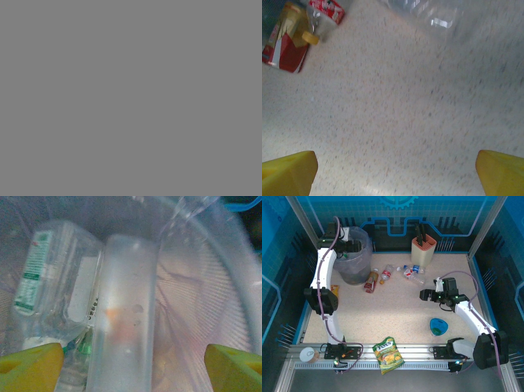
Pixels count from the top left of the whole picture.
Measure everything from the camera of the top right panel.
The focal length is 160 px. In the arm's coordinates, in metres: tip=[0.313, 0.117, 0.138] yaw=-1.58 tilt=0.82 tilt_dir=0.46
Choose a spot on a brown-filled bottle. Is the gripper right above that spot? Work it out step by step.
Brown-filled bottle: at (284, 45)
Where the gripper would land: (439, 149)
Gap right in the image ≈ -0.286 m
Gap up in the image ≈ 0.204 m
Image right, in the arm's axes = (cos(yaw), sin(yaw)) = (cos(-1.58), sin(-1.58)) = (-0.009, -1.000)
Image up, in the arm's axes = (-sin(yaw), cos(yaw)) = (1.000, -0.009)
Move = gap right * image right + gap up * image up = -0.286 * (-0.009, -1.000) + 0.204 * (1.000, -0.009) = (0.207, 0.284) m
New position = tip + move = (0.313, 0.117) + (0.207, 0.284) = (0.520, 0.401) m
Length of the move = sqrt(0.207^2 + 0.284^2) = 0.351 m
Lined up (within 0.02 m)? 0.351 >= 0.02, so no
